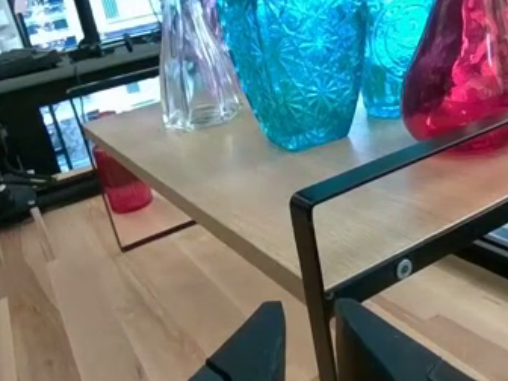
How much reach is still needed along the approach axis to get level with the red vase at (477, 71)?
144 mm
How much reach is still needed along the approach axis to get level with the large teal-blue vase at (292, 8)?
185 mm
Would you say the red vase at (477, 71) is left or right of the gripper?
right
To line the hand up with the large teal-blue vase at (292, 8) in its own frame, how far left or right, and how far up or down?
right by 4 mm, then up by 77 mm
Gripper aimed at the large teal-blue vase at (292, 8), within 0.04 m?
no
